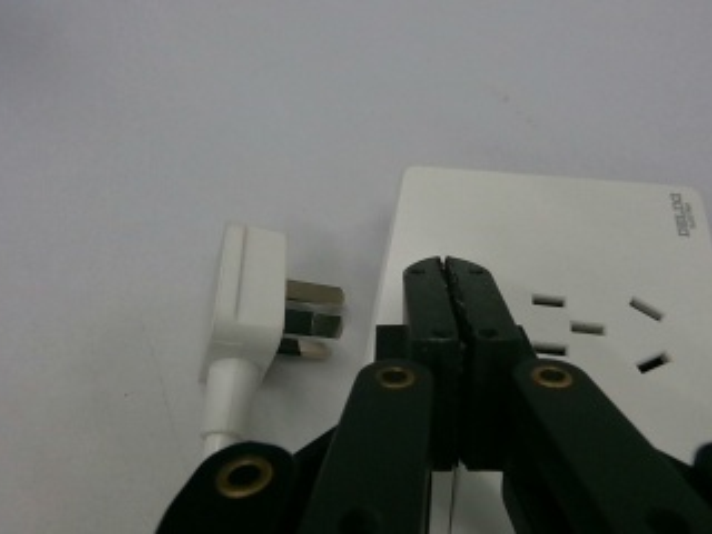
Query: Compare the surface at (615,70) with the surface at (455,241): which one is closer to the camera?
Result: the surface at (455,241)
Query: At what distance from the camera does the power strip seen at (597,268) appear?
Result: approx. 11.7 centimeters
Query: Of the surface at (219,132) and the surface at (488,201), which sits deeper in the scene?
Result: the surface at (219,132)
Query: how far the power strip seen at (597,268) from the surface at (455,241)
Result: approx. 3.7 centimeters
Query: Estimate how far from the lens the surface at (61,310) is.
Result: approx. 16.0 centimeters
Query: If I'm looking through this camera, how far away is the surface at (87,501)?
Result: approx. 12.8 centimeters
